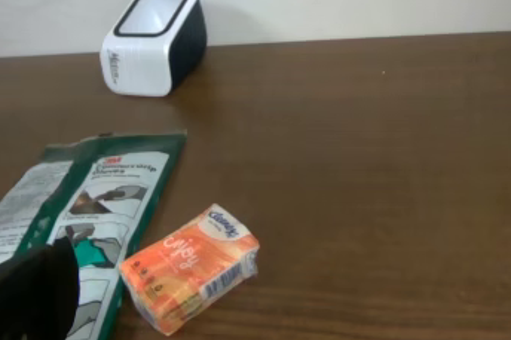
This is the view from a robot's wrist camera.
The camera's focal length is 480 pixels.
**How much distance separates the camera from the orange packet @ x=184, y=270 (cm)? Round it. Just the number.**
28

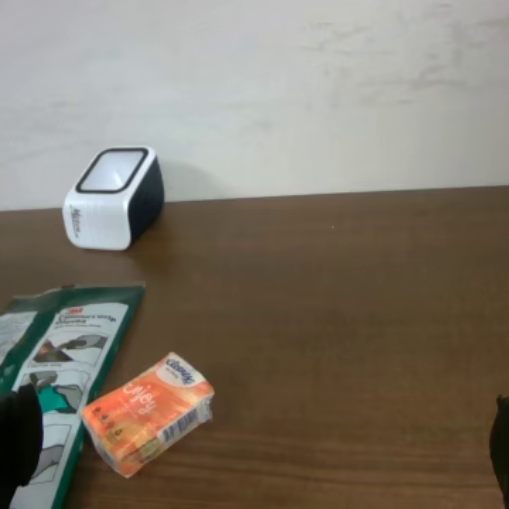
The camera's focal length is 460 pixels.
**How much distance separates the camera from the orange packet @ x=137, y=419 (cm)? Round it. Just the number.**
28

